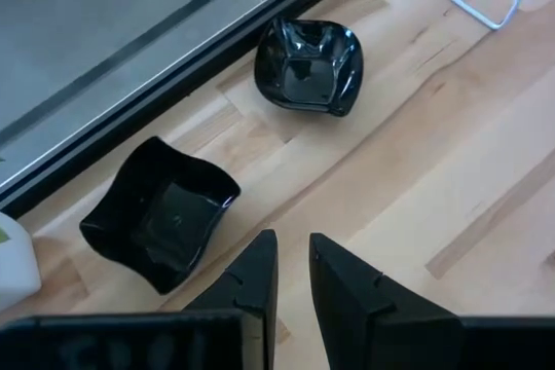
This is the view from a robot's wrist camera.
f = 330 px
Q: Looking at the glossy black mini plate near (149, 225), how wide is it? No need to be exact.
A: I'd estimate 3 in.
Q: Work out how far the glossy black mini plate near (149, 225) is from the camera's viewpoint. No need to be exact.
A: The glossy black mini plate near (149, 225) sits about 10 in away.
